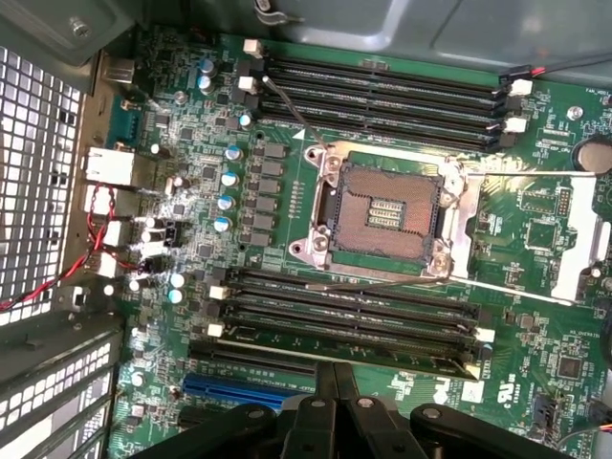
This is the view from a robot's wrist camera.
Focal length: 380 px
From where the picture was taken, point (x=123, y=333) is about 22.6 cm away.
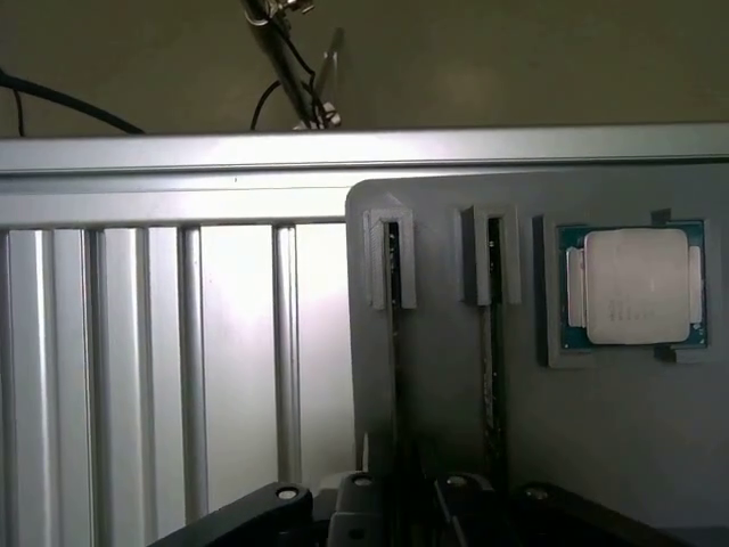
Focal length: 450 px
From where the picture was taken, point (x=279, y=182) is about 18.4 cm away.
